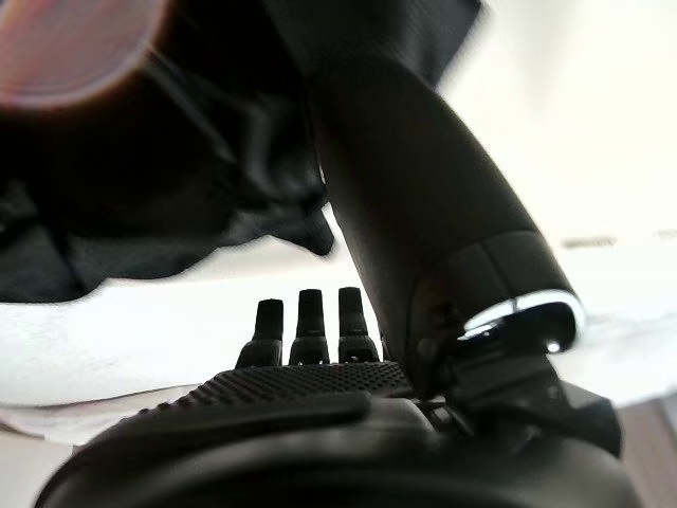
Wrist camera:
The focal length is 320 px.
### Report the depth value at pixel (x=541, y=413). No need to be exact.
49 millimeters

